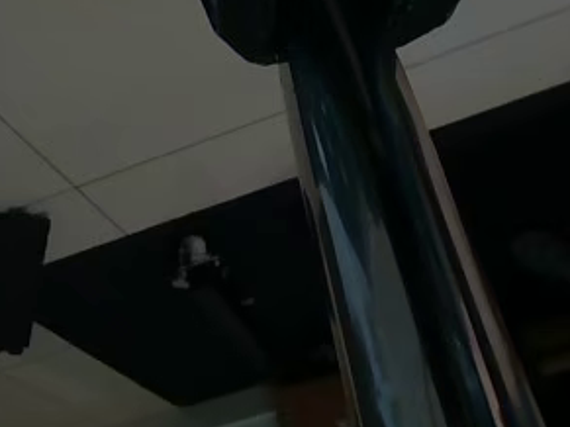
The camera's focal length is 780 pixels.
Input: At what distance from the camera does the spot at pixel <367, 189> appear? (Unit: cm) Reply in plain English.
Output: 8.8 cm or so.
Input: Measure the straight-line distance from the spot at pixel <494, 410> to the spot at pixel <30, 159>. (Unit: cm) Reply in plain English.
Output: roughly 117.5 cm
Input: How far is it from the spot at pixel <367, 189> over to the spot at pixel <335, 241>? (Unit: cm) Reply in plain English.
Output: roughly 0.7 cm
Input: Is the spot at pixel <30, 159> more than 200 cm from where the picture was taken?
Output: No
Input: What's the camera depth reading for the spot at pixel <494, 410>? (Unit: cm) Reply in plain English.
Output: It's 8.2 cm away.
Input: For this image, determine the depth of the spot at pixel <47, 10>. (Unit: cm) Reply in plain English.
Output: It's roughly 94.3 cm from the lens.
